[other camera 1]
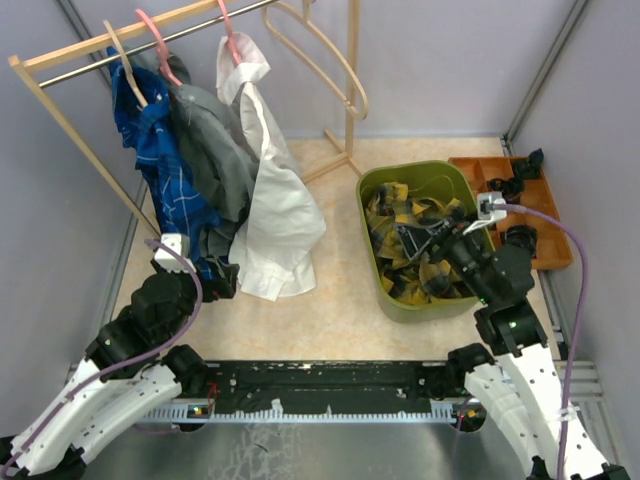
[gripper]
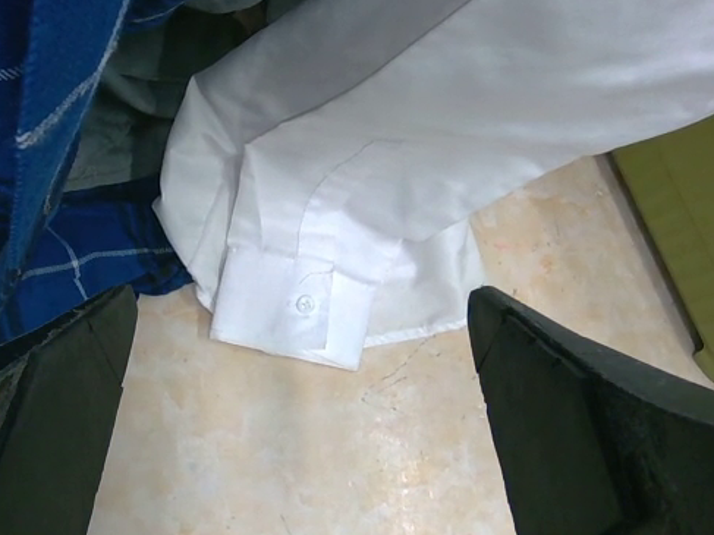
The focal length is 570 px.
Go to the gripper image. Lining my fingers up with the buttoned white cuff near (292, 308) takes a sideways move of 0.6 centimetres to the left.
